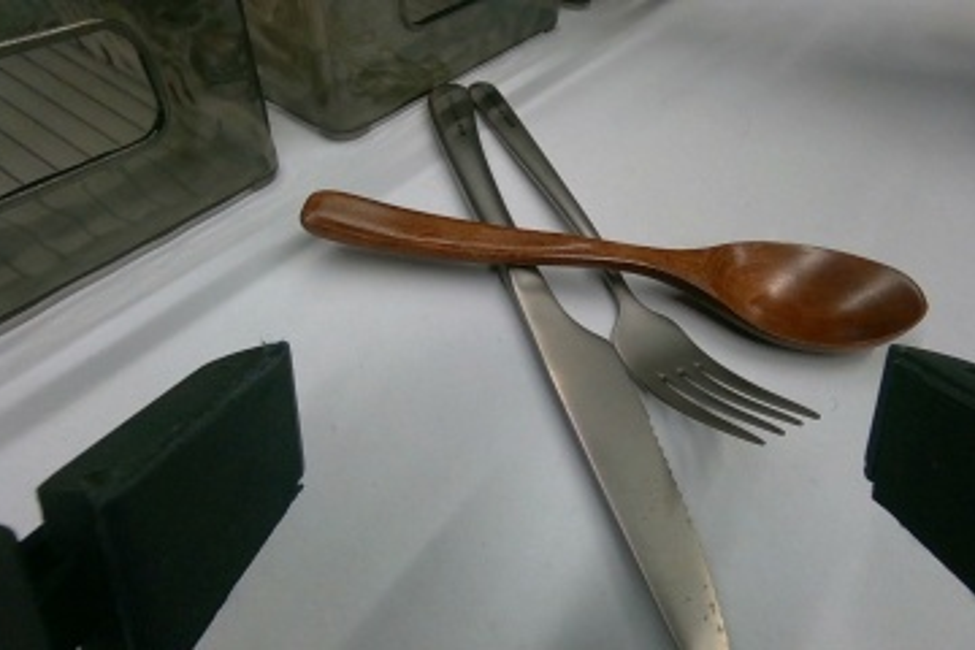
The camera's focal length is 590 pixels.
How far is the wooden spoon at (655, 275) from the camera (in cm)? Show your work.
Actual span: about 18.0 cm
Edge pixels: (305, 226), (922, 314)
Span in pixels = sqrt((922 - 305)^2 + (314 - 226)^2) = 623 px
Distance = focal length * actual span / span in pixels = 590 * 18.0 / 623 = 17.0 cm
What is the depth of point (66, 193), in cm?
14.6
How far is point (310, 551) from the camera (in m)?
0.13
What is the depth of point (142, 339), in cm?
15.6
